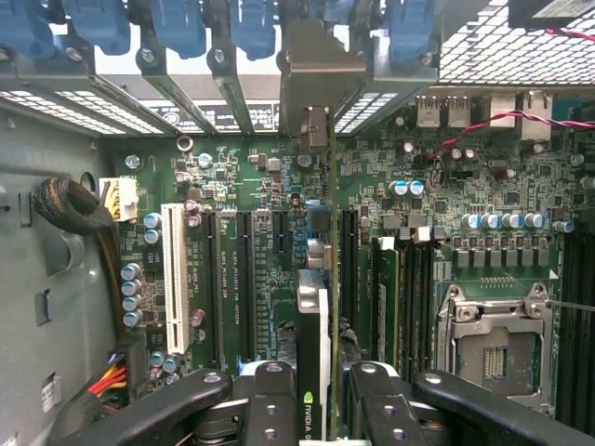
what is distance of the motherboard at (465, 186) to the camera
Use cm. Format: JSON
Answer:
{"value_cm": 22.4}
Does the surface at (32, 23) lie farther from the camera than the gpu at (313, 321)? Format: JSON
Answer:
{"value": false}
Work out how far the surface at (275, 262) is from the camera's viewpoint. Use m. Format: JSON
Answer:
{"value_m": 0.221}
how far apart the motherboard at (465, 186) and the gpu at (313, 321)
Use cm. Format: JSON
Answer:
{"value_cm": 15.0}
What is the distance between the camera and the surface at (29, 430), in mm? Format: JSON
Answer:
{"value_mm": 148}
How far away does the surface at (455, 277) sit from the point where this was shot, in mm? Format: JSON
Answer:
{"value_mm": 228}
